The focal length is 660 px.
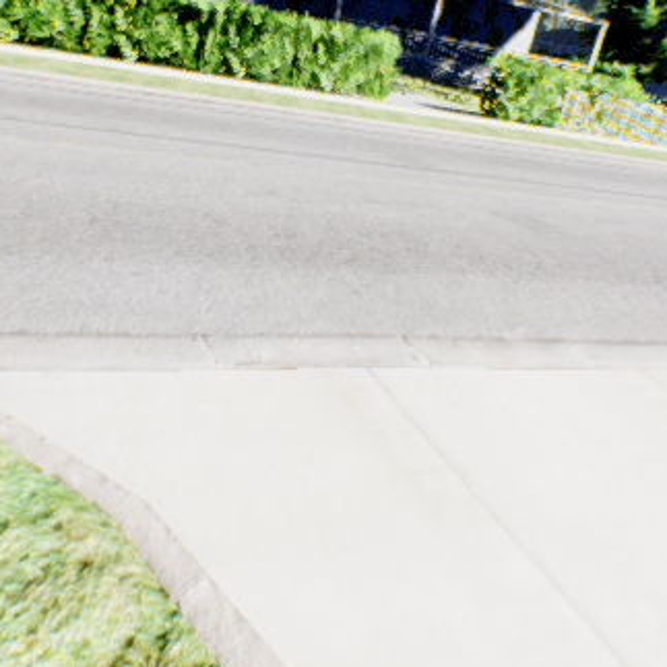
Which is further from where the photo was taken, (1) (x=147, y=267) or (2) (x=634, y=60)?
(2) (x=634, y=60)

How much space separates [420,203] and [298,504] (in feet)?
19.0

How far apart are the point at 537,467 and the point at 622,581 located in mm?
669

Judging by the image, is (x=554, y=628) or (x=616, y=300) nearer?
(x=554, y=628)

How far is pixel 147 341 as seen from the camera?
361 centimetres

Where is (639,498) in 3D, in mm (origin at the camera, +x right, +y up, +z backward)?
(1391, -717, -3489)

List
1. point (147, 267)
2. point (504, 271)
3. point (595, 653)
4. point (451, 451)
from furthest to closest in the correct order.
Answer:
1. point (504, 271)
2. point (147, 267)
3. point (451, 451)
4. point (595, 653)

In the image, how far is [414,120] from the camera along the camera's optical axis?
1457cm

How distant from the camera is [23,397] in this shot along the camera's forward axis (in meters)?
2.92

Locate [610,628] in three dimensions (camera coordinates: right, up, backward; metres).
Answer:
(0.94, -0.99, -2.69)

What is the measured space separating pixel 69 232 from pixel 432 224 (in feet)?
13.1

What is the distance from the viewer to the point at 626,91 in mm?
20136

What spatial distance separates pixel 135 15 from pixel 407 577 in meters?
13.8

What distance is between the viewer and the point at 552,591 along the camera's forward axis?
2.77 m

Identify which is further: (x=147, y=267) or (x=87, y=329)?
(x=147, y=267)

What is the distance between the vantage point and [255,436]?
3.10 metres

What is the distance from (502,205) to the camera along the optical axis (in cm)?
893

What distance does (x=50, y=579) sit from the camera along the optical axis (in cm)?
211

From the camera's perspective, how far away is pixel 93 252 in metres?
4.46

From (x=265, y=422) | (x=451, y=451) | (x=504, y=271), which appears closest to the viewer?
(x=265, y=422)

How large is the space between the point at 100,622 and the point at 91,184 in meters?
4.60

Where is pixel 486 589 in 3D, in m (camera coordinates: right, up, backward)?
(0.53, -0.88, -2.69)

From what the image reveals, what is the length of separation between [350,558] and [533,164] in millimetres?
11844
